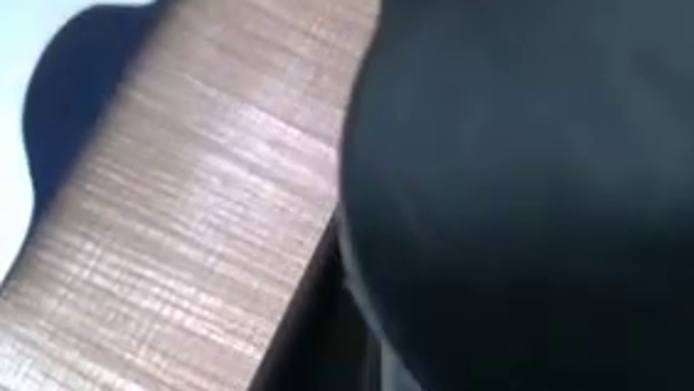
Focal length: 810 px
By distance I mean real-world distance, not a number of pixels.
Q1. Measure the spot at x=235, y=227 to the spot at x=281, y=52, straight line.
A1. About 46 mm.

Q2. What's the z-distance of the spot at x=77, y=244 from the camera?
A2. About 189 mm.

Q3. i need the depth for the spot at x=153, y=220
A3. About 190 mm.

